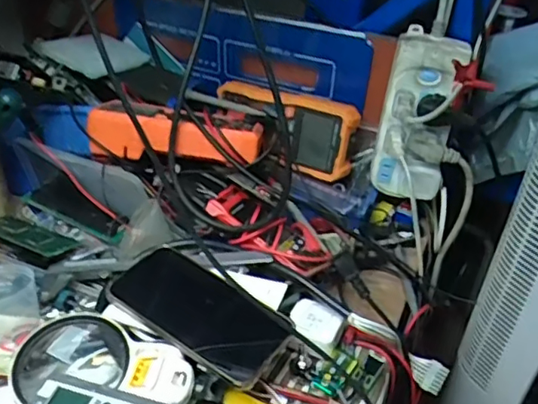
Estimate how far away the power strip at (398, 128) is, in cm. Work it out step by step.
Edge pixels: (437, 36), (399, 198)
Actual span ≈ 17.9 cm
Apparent span = sqrt((437 - 399)^2 + (198 - 36)^2) = 166 px
Focal length ≈ 570 px
Distance = focal length * actual span / apparent span = 570 * 17.9 / 166 = 61.5 cm
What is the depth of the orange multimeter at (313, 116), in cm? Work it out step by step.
Edge pixels: (216, 91), (359, 126)
Actual span ≈ 17.3 cm
Apparent span = sqrt((359 - 216)^2 + (126 - 91)^2) = 147 px
Distance = focal length * actual span / apparent span = 570 * 17.3 / 147 = 67.1 cm
